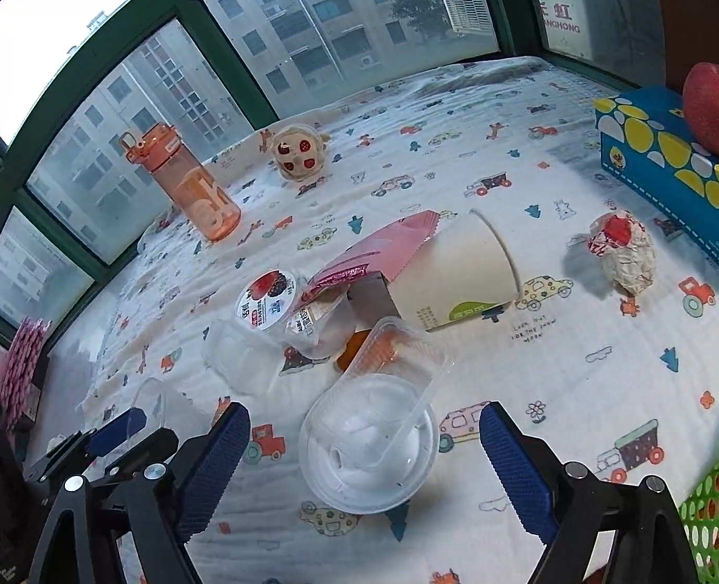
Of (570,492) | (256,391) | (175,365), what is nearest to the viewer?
(570,492)

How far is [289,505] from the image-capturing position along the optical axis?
0.192 m

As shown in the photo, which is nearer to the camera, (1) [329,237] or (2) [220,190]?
(1) [329,237]

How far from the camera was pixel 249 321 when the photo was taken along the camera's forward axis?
30.3 cm

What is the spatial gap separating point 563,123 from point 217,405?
0.550m

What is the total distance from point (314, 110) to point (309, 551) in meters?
0.695

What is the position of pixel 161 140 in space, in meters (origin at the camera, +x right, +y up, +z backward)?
(-0.273, 0.218, -0.346)

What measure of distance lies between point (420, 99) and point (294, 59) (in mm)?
269

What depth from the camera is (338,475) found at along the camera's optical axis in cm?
19.5

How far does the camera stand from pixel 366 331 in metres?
0.243

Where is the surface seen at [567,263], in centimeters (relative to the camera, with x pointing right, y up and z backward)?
(16.9, 2.6, -22.1)

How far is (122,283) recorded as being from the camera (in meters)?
0.621

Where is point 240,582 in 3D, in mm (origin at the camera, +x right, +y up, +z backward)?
(-95, -223, -157)

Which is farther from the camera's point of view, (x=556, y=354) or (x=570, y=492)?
(x=556, y=354)

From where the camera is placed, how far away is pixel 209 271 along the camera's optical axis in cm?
43.0

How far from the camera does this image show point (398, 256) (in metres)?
0.198

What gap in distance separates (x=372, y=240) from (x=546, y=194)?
0.196 m

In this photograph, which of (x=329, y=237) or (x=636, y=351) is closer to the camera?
(x=636, y=351)

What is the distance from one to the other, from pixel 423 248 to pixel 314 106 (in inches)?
22.18

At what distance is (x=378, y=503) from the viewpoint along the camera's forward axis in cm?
17.1

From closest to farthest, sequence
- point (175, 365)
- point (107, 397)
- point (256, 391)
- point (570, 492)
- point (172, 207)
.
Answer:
point (570, 492)
point (256, 391)
point (175, 365)
point (107, 397)
point (172, 207)

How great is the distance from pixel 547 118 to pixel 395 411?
1.449ft

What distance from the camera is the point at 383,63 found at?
0.569 meters
